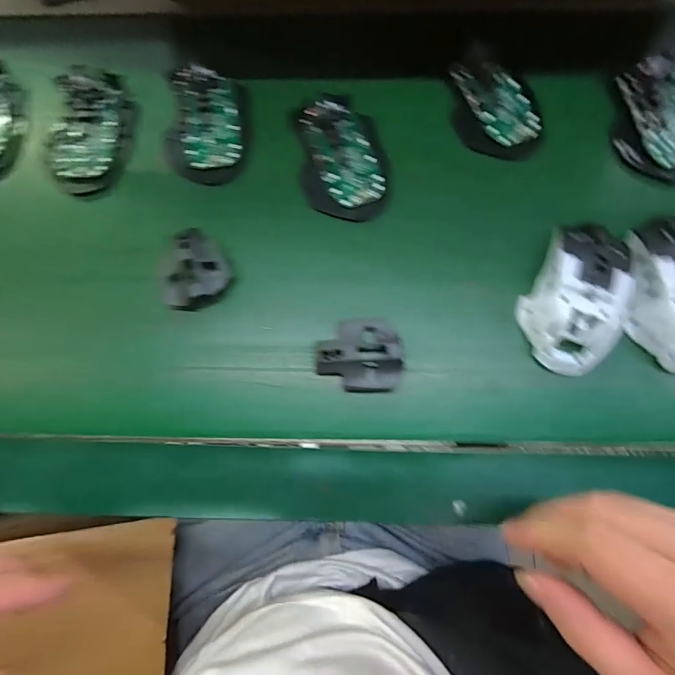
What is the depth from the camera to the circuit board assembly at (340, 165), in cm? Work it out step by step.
Edge pixels: (342, 95), (342, 220)
Actual span parallel to the image plane ≈ 10.4 cm
Span in the image = 220 - 95 = 125 px
Focal length ≈ 400 px
Depth = focal length * actual span / span in the image = 400 * 10.4 / 125 = 33.3 cm
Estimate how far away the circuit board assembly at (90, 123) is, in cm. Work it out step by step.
Edge pixels: (88, 66), (88, 197)
Actual span parallel to the image plane ≈ 11.2 cm
Span in the image = 197 - 66 = 131 px
Depth = focal length * actual span / span in the image = 400 * 11.2 / 131 = 34.2 cm
